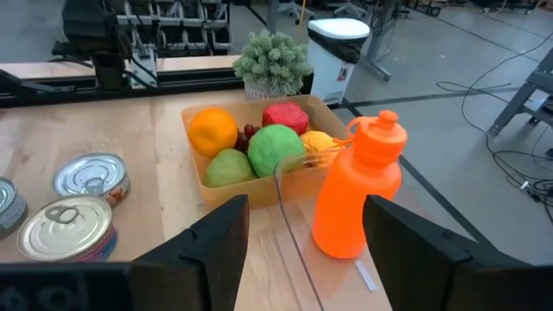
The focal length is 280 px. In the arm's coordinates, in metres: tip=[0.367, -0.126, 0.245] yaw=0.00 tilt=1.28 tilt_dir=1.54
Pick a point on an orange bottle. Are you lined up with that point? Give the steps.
Orange bottle: pixel (356, 187)
Where the gripper would land if it went straight down: below the picture
Gap right in the picture ~ 0.079 m
Gap up in the picture ~ 0.130 m
Picture right, in the arm's axes = (cos(yaw), sin(yaw)) = (cos(0.00), sin(0.00)) = (1.000, 0.000)
Picture up, in the arm's axes = (-sin(yaw), cos(yaw)) = (0.000, 1.000)
Move = gap right * picture right + gap up * picture up = 0.079 * (1.000, 0.000) + 0.130 * (0.000, 1.000) = (0.079, 0.130) m
New position = tip + move = (0.367, -0.126) + (0.079, 0.130) = (0.446, 0.004) m
Length of the move = sqrt(0.079**2 + 0.130**2) = 0.152 m
Lined up (within 0.02 m)? 0.152 >= 0.02, so no
